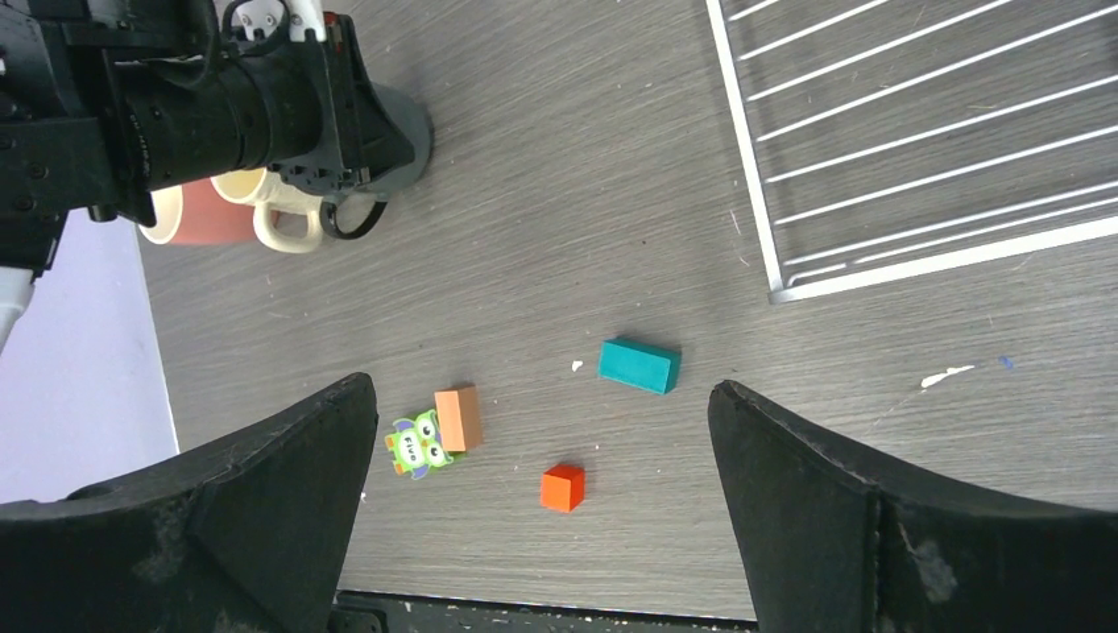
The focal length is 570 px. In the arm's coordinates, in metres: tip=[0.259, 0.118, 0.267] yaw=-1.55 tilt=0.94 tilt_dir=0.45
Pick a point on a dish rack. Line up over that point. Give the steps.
Dish rack: pixel (926, 124)
Going straight down, the gripper lands at: (742, 335)
Error right in the image ≈ 0.099 m
Error up in the image ≈ 0.120 m
Image right, in the arm's axes = (cos(yaw), sin(yaw)) = (cos(-1.55), sin(-1.55)) = (0.021, -1.000)
Image up, in the arm's axes = (-sin(yaw), cos(yaw)) = (1.000, 0.021)
Move = error right · image right + error up · image up = 0.099 · (0.021, -1.000) + 0.120 · (1.000, 0.021) = (0.122, -0.096) m
Goal = tip + move = (0.259, 0.118) + (0.122, -0.096) = (0.381, 0.022) m
Length of the move = √(0.122² + (-0.096)²) = 0.155 m
Lined up to begin with (within 0.02 m)? 0.155 ≥ 0.02, so no
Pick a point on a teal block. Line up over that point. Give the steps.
Teal block: pixel (642, 365)
Going straight down, the gripper lands at: (742, 335)
Error right in the image ≈ -0.059 m
Error up in the image ≈ -0.021 m
Image right, in the arm's axes = (cos(yaw), sin(yaw)) = (cos(-1.55), sin(-1.55)) = (0.021, -1.000)
Image up, in the arm's axes = (-sin(yaw), cos(yaw)) = (1.000, 0.021)
Move = error right · image right + error up · image up = -0.059 · (0.021, -1.000) + (-0.021) · (1.000, 0.021) = (-0.022, 0.059) m
Goal = tip + move = (0.259, 0.118) + (-0.022, 0.059) = (0.237, 0.177) m
Length of the move = √((-0.022)² + 0.059²) = 0.063 m
Lined up to begin with (within 0.02 m)? 0.063 ≥ 0.02, so no
